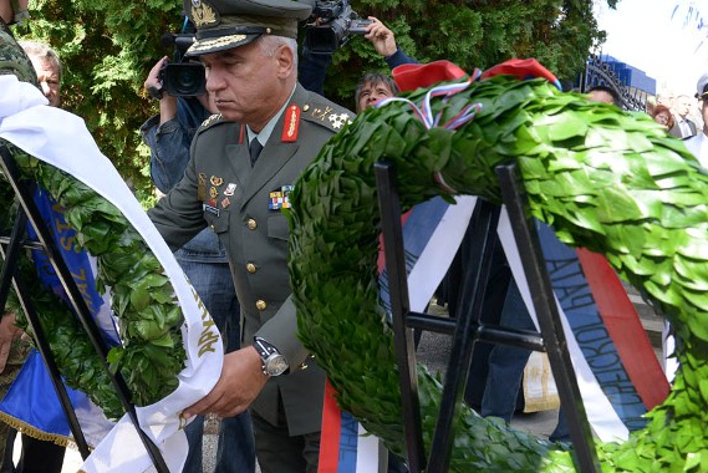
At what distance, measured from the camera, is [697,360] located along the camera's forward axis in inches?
54.4

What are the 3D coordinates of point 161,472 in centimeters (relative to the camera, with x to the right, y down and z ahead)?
(-45, 55, 208)

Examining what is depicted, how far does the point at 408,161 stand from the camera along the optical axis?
168 cm

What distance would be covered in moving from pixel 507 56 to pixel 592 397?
5714mm

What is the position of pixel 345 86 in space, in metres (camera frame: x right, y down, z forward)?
(-0.06, -1.07, 6.35)

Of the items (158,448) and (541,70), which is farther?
(158,448)

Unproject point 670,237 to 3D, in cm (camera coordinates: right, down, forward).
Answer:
(47, 0, 134)

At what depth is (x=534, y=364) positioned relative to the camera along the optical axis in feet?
17.3

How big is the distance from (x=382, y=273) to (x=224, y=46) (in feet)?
3.02

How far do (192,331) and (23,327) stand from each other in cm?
80

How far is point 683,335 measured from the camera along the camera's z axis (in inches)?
54.6

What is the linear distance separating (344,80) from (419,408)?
477 centimetres

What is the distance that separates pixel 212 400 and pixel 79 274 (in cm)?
49

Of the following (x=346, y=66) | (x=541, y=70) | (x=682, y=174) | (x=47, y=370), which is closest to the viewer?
(x=682, y=174)

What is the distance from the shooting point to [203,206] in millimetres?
2865

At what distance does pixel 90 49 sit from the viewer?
666cm

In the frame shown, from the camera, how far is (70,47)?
648 centimetres

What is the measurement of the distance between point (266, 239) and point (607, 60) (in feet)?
41.4

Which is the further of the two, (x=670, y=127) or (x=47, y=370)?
(x=670, y=127)

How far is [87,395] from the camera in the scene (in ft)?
8.06

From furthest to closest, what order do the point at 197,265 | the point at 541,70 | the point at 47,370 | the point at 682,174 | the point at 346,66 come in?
1. the point at 346,66
2. the point at 197,265
3. the point at 47,370
4. the point at 541,70
5. the point at 682,174

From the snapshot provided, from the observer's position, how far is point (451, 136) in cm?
159

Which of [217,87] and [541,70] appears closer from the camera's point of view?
[541,70]
